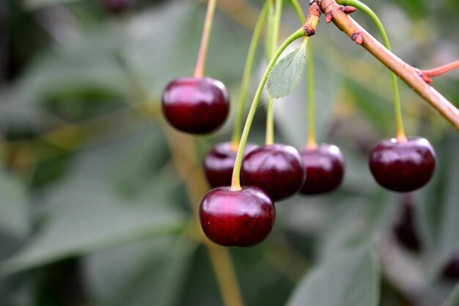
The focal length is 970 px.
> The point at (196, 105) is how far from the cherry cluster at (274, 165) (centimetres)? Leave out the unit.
3.4
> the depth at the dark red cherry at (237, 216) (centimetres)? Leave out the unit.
24.8
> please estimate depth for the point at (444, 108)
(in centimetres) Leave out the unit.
23.0
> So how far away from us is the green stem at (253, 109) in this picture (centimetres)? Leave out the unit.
25.1
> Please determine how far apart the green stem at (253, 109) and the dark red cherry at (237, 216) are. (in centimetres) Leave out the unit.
2.8
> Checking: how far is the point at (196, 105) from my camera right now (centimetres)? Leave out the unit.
28.3
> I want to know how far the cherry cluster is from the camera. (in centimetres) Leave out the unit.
26.3
